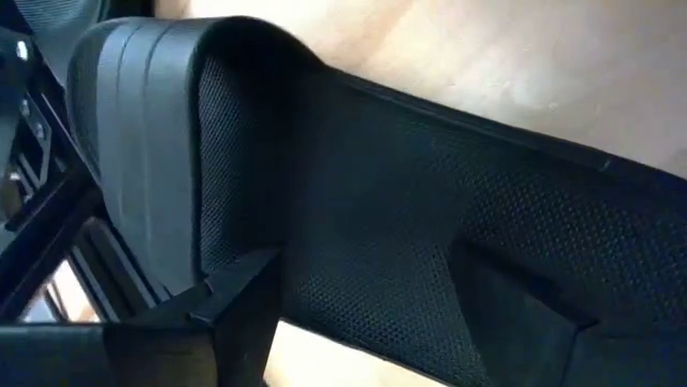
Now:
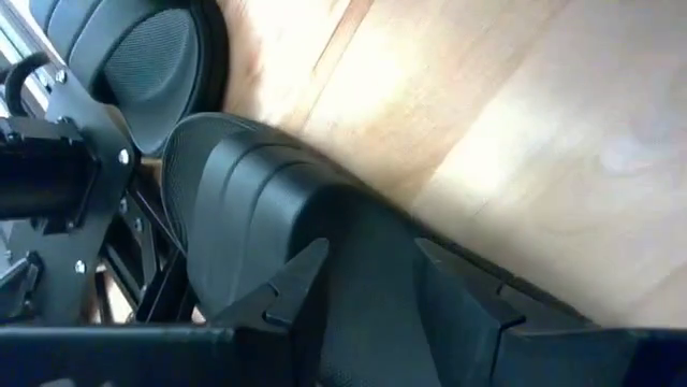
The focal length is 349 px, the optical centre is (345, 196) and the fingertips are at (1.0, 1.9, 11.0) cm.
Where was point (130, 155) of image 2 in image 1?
[29, 49]
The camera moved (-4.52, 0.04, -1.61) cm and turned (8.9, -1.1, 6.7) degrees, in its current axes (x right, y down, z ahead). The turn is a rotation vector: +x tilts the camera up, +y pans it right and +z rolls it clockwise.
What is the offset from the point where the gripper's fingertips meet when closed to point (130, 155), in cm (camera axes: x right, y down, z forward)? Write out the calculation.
In image 1: (29, 49)
Lens distortion: small
Corrected for the turn = (29, 49) rotated by (-8.9, 1.1, -6.7) degrees = (43, 146)
Shift in x = 43 - 130 = -87 px
Pixels from centre = 43 - 345 = -302 px
Depth = (focal length × move right - pixels from centre × move ahead) / shift = (349 × (-4.52) - (-302) × (-1.61)) / (-87) = (-1577.48 - 486.22) / (-87) = -2063.7 / (-87) = 23.7 cm
Right of the camera = (x - centre x) × depth / focal length = (130 - 345) × 23.7 / 349 = -14.6 cm
Down from the camera = (y - centre y) × depth / focal length = (155 - 196) × 23.7 / 349 = -2.8 cm
From the fingertips = (right, down, depth) - fingertips = (-14.6, -2.8, 23.7) - (1.0, 1.9, 11.0) = (-15.6, -4.7, 12.7) cm
Between the fingers? no
